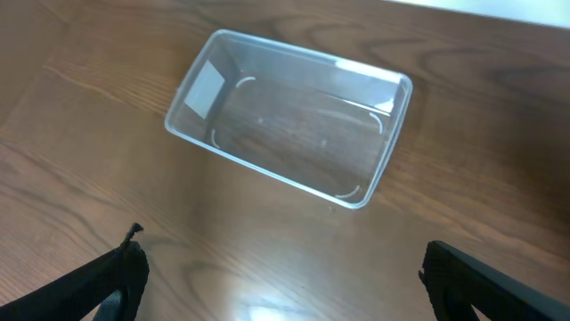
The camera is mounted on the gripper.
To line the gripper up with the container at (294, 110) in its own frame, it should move 2 centimetres right and 6 centimetres down.
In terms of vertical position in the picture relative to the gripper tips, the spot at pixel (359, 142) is further up.
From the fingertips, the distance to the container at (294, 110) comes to 42 centimetres.
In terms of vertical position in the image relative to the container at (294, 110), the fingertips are further down.
